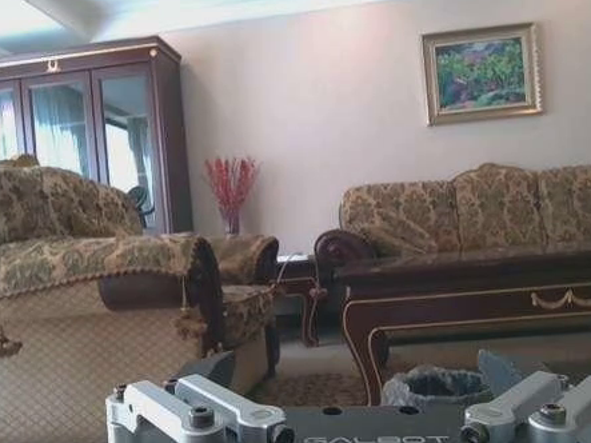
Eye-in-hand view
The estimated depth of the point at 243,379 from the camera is 1.900 metres.
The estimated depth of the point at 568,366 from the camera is 2.047 metres.
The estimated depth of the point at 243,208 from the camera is 3.811 metres.
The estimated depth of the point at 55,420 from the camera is 1.578 metres.
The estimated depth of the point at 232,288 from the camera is 1.996 metres.
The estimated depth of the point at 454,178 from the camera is 3.565 metres.
